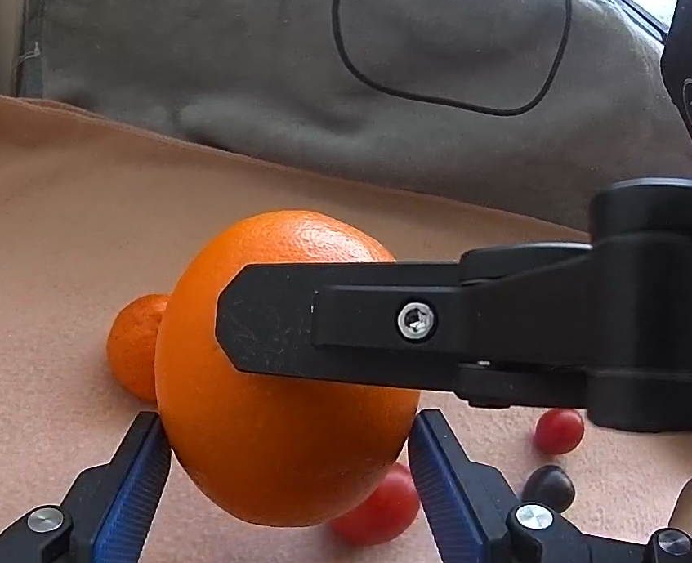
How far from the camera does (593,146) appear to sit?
0.322 meters

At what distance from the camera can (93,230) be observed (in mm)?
232

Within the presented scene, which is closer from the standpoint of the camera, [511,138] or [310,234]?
[310,234]

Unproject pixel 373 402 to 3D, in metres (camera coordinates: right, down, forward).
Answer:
(0.006, 0.023, 0.095)

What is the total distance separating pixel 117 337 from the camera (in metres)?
0.168

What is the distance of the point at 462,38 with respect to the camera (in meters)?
0.274

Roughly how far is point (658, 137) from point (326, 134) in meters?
0.262

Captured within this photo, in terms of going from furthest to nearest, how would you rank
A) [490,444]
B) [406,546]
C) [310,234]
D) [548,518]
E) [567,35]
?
1. [567,35]
2. [490,444]
3. [406,546]
4. [310,234]
5. [548,518]

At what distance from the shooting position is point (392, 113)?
0.998 ft

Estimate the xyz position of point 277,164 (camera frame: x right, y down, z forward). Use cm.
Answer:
(-4.3, -7.5, 31.3)

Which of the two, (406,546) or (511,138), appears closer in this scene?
(406,546)

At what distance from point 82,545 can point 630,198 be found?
84 millimetres

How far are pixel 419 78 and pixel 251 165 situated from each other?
11.9 cm

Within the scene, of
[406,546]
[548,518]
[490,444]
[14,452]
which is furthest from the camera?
[490,444]

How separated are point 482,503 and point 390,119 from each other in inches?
10.43

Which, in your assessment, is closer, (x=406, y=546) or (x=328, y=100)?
(x=406, y=546)

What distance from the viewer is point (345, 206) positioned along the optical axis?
321 millimetres

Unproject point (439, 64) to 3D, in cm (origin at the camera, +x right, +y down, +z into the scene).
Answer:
(5.9, -13.2, 28.4)

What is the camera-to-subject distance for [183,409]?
0.307 feet

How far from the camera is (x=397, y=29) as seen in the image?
265 mm

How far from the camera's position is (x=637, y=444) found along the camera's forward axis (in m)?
0.249

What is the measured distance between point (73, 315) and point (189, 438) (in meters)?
0.130

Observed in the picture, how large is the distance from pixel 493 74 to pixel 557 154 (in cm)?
7.3
